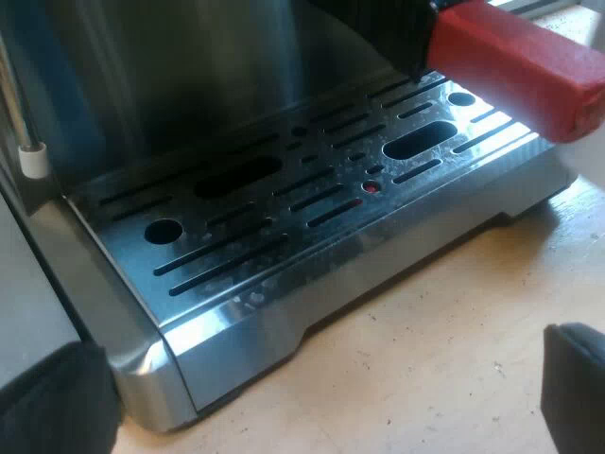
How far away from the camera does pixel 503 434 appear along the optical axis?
27.4 centimetres

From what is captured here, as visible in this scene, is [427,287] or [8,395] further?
[427,287]

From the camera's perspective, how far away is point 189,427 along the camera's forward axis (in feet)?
0.891

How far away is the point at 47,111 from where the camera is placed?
0.274m

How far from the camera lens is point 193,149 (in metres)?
0.335

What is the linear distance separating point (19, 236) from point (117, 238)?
5.3 cm

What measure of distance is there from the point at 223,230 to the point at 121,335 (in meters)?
0.073

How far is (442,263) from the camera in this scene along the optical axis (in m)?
0.353

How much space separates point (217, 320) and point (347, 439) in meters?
0.084

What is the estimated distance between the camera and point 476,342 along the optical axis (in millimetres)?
311

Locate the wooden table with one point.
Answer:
(444, 359)

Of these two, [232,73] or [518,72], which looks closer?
[518,72]

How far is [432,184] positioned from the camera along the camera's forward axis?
31.9 cm

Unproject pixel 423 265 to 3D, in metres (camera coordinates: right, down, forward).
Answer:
(0.070, 0.015, 0.351)

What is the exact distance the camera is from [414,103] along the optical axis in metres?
0.379

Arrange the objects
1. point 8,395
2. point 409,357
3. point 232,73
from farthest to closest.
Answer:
point 232,73, point 409,357, point 8,395

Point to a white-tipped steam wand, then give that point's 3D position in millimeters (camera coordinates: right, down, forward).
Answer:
(28, 151), at (-133, -42, 273)

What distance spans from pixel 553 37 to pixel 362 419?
194mm

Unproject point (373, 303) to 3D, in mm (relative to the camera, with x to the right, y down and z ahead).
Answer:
(37, 35, 329)

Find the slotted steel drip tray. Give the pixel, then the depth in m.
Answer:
(312, 189), 0.313 m
